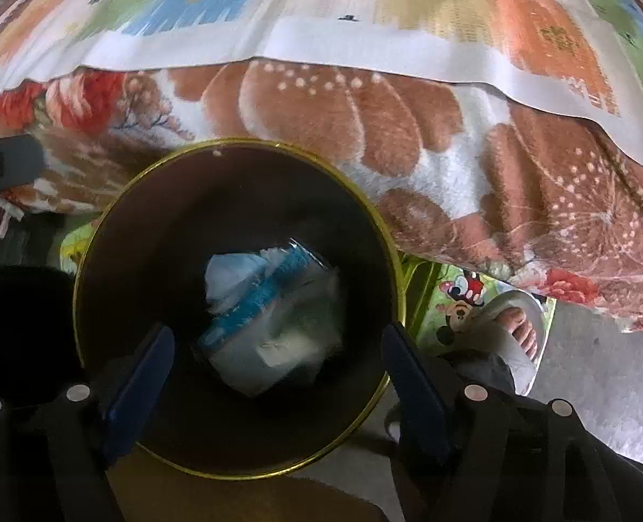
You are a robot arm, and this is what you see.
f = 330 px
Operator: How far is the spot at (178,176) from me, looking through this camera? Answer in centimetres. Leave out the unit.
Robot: 25
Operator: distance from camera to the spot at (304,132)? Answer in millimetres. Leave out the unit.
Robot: 206
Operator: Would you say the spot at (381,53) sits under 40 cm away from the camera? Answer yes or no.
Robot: yes
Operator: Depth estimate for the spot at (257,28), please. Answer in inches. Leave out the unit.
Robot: 7
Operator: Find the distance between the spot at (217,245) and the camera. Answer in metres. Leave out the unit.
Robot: 0.36
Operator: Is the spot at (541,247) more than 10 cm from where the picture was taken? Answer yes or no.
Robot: yes
